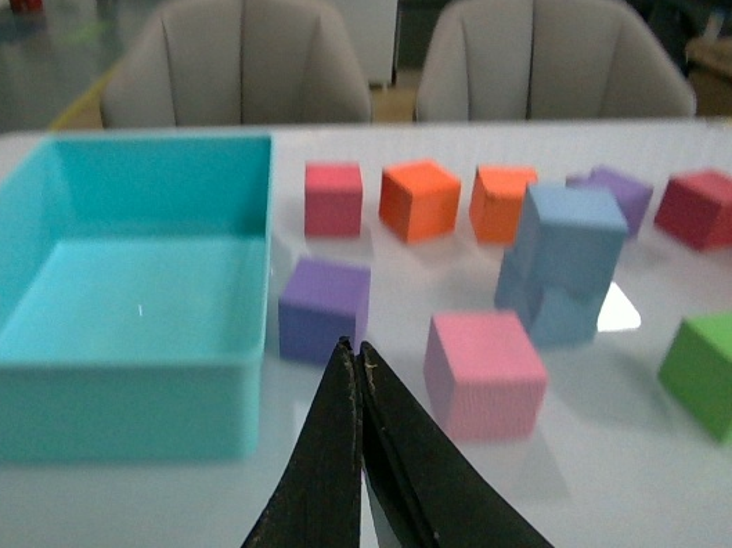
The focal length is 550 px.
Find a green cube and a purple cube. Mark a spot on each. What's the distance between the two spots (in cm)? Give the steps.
Green cube: pixel (696, 368), depth ≈ 37.2 cm
Purple cube: pixel (324, 299), depth ≈ 40.1 cm
Difference across the image ≈ 25.6 cm
Depth difference = 40.1 - 37.2 = 2.9 cm
Distance = √(difference across the image² + depth difference²) = √(25.6² + 2.9²) = 25.8 cm
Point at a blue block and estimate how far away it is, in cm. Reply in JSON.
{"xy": [573, 229], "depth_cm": 38.5}
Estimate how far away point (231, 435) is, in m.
0.338
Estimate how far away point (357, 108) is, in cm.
91.8
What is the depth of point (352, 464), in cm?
6.9
